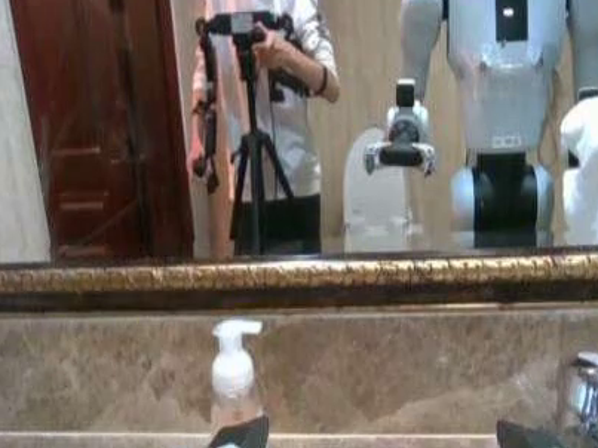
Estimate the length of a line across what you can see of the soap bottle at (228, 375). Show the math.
Physical size ≈ 4.2 cm
Endpoints: (212, 375), (254, 375)
Apparent size = 254 − 212 = 42 px
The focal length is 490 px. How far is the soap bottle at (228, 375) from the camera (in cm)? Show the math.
Distance = focal length × physical size ÷ apparent size = 490 × 4.2 ÷ 42 = 49.0 cm
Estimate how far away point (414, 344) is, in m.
0.591
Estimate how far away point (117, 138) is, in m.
1.951
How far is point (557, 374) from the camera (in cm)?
58.2
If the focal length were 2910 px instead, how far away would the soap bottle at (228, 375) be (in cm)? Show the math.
Distance = focal length × physical size ÷ apparent size = 2910 × 4.2 ÷ 42 = 291.0 cm
